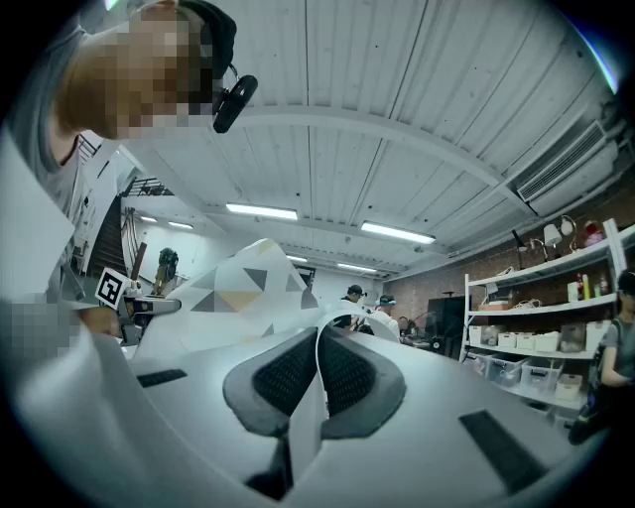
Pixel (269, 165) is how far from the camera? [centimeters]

176.8 centimeters

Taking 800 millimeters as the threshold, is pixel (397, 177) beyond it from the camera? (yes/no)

Yes

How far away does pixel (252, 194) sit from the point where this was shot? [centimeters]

245.9 centimeters

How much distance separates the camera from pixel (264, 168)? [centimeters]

183.3 centimeters

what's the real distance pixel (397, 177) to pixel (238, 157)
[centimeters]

206.0 centimeters

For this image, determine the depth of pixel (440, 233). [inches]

96.5 inches

